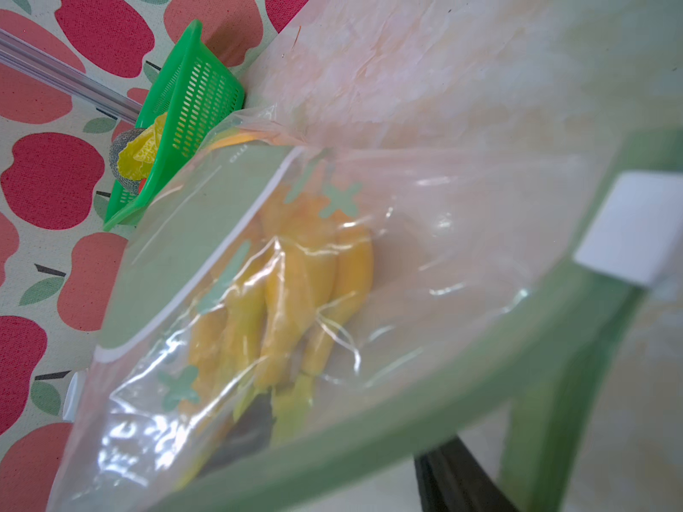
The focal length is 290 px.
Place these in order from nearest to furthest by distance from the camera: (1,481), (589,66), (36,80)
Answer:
(589,66) → (1,481) → (36,80)

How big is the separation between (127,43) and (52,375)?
573 millimetres

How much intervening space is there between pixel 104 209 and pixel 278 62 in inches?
18.98

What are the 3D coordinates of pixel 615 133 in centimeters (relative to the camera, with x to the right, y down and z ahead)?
(11.7, -4.9, 12.4)

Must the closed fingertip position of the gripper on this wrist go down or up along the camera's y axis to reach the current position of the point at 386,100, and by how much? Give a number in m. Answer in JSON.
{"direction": "up", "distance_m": 0.165}

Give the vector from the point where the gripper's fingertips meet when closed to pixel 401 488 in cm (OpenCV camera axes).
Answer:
(3.2, 6.4, 5.6)

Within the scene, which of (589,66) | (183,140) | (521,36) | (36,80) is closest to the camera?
(589,66)

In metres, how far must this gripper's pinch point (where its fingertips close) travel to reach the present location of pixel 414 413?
0.035

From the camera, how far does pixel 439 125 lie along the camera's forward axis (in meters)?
0.187

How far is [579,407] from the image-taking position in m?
0.114

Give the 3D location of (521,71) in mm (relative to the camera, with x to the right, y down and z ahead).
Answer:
(99, -96, 159)

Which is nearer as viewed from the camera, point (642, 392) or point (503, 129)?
point (642, 392)

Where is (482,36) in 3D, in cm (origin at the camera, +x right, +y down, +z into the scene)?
(9.0, -13.1, 18.2)

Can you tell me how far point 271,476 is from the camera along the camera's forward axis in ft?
0.396

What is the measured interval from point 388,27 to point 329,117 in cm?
8.6

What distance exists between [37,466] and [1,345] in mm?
199

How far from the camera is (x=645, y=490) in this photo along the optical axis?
98 millimetres

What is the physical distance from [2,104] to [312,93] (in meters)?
0.612

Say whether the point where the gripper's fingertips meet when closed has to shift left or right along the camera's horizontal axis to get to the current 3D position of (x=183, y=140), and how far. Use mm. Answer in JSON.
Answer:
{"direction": "left", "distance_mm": 199}

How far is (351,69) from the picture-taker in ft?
0.890

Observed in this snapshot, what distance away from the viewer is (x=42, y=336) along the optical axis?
0.497 metres

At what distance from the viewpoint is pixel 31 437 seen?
1.552 ft

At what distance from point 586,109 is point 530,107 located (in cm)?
2.4

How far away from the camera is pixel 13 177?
49.7 centimetres

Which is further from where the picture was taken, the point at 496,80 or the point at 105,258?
the point at 105,258

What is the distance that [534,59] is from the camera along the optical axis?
6.12 inches
